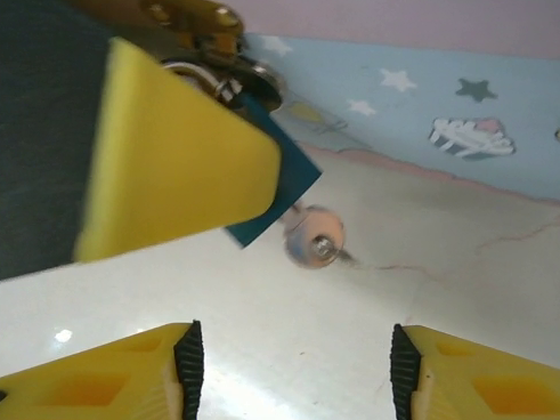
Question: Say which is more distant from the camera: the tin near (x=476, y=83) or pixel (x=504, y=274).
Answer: Pixel (x=504, y=274).

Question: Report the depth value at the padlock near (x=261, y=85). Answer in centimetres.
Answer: 9.6 cm.

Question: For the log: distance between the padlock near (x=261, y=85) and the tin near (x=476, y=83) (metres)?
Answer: 0.044 m.

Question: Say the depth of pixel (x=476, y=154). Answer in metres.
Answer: 0.092 m.

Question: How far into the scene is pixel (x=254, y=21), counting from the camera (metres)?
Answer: 0.080 m.

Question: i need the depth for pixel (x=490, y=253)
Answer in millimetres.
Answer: 154 mm.

